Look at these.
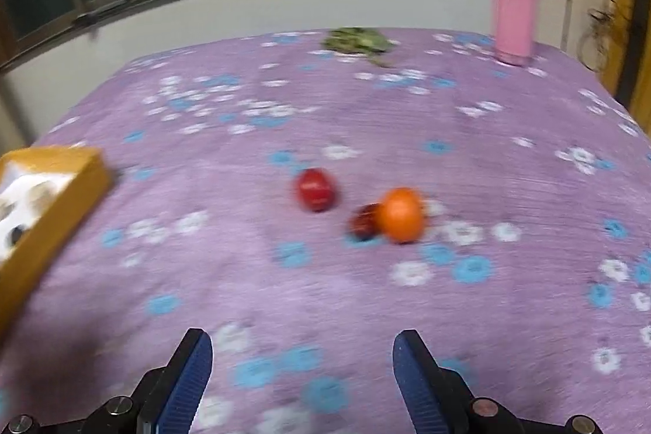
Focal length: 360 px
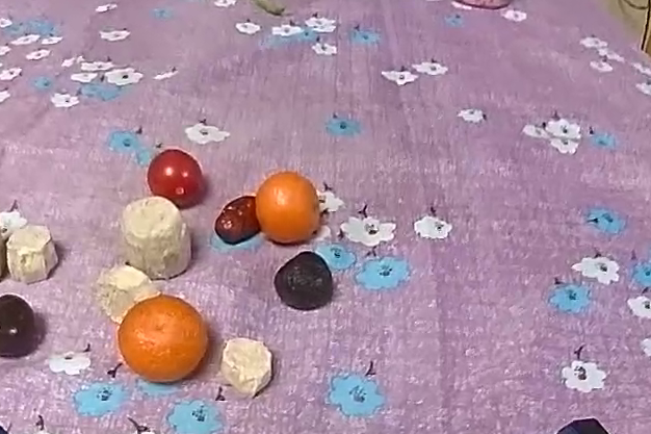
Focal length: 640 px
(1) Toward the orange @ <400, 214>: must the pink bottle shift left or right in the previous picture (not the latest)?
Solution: left
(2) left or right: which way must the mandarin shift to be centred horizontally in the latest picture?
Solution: right
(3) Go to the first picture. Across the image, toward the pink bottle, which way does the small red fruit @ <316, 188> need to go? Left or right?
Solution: right
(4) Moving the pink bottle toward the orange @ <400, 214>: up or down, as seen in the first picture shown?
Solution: down
